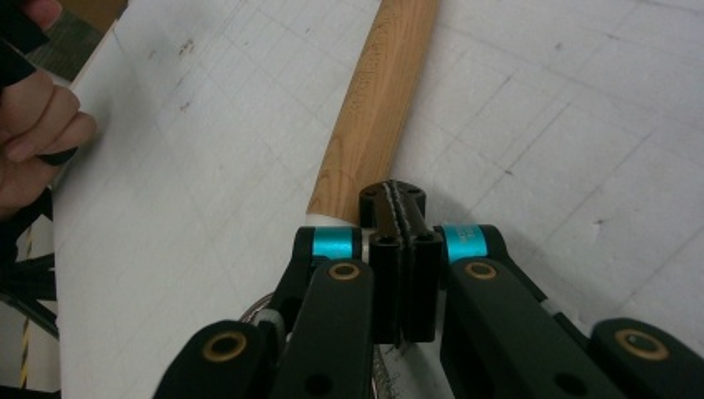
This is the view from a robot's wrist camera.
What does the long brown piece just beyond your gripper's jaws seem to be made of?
Wood, or something with a wood-grain look.

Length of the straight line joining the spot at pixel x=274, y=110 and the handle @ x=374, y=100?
65 mm

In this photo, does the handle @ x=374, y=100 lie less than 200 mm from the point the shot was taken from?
yep

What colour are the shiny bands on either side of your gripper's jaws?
The shiny bands are bright turquoise blue.

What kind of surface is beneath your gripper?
It is a flat, whitish tabletop marked with faint lines and scuffs.

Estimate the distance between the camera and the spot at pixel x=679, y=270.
71 mm

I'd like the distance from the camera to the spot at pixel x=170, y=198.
190 mm

